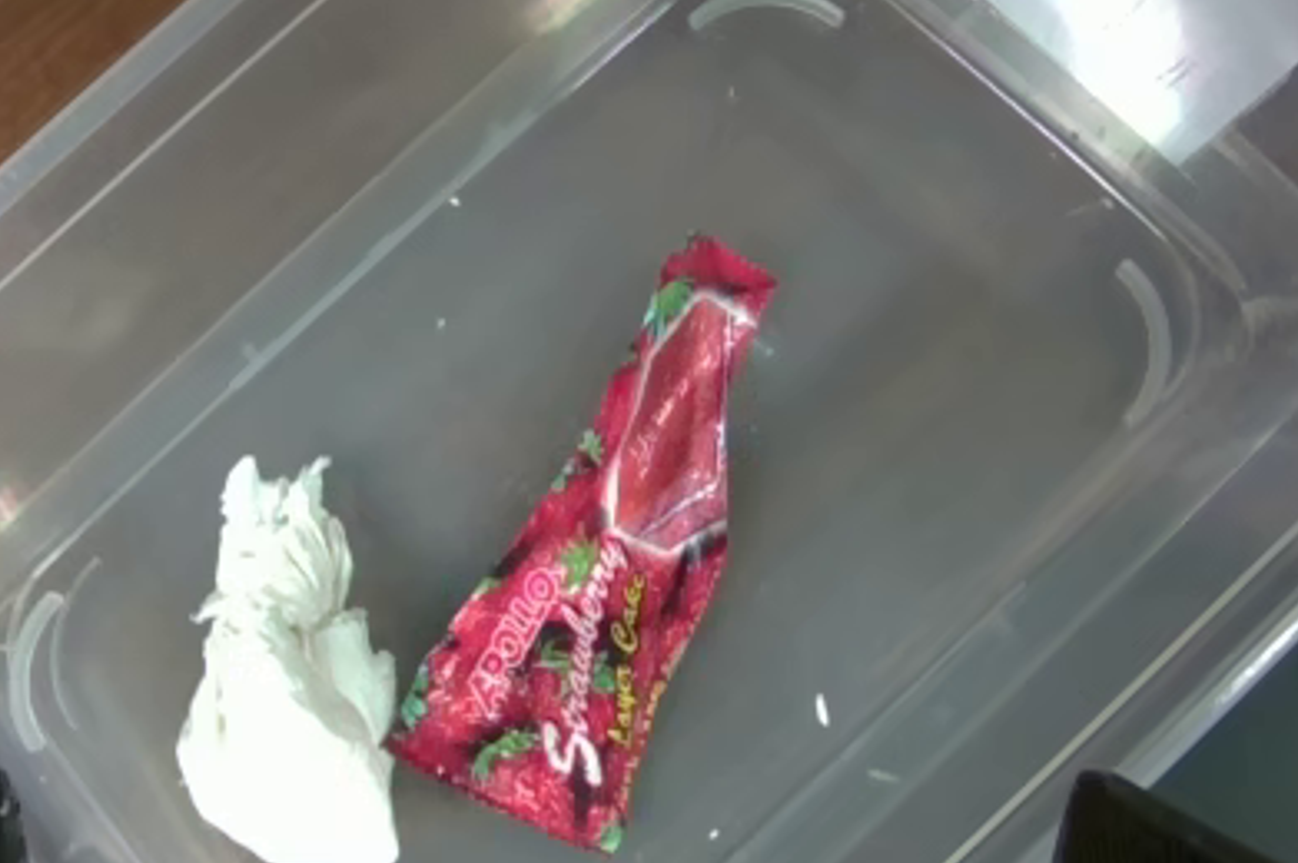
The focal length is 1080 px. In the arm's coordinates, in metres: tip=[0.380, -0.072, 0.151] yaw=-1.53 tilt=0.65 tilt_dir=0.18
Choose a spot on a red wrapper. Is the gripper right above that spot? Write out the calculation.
Red wrapper: at (599, 612)
Where the gripper would land: (612, 721)
Offset right in the image ≈ -0.002 m
Offset up in the image ≈ 0.024 m
Image right, in the arm's axes = (cos(yaw), sin(yaw)) = (cos(-1.53), sin(-1.53)) = (0.041, -0.999)
Image up, in the arm's axes = (-sin(yaw), cos(yaw)) = (0.999, 0.041)
Move = offset right * image right + offset up * image up = -0.002 * (0.041, -0.999) + 0.024 * (0.999, 0.041) = (0.024, 0.003) m
Target = tip + move = (0.380, -0.072) + (0.024, 0.003) = (0.404, -0.069) m
Length of the move = sqrt(0.024^2 + 0.003^2) = 0.024 m
Lined up (within 0.02 m)? 0.024 >= 0.02, so no
